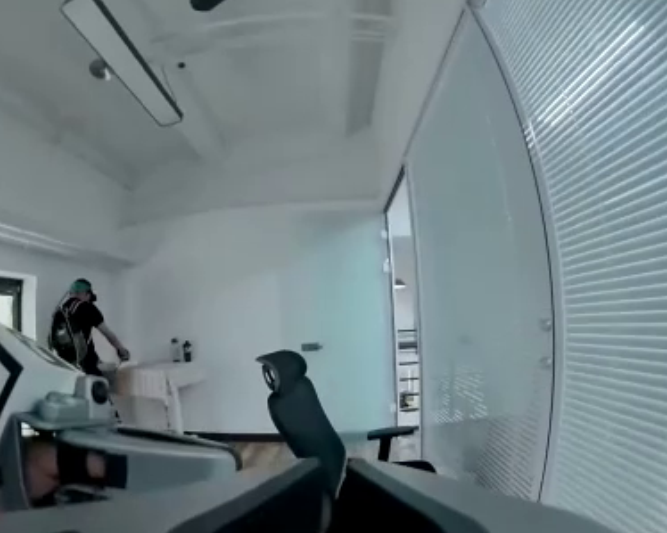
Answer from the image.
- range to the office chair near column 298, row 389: 113.7 cm
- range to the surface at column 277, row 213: 301.1 cm
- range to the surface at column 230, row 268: 284.1 cm
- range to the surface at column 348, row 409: 244.2 cm
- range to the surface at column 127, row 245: 294.6 cm
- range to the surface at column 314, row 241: 291.3 cm
